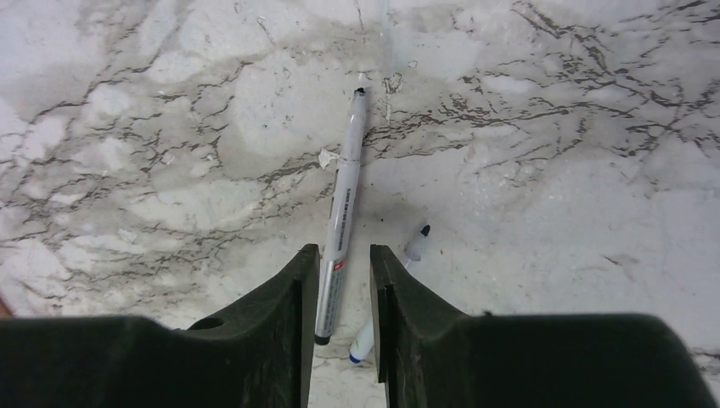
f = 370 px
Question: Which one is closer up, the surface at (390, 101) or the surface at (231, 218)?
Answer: the surface at (390, 101)

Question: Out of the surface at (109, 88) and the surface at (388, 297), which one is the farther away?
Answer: the surface at (109, 88)

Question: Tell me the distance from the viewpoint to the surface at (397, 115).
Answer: 15.2 centimeters

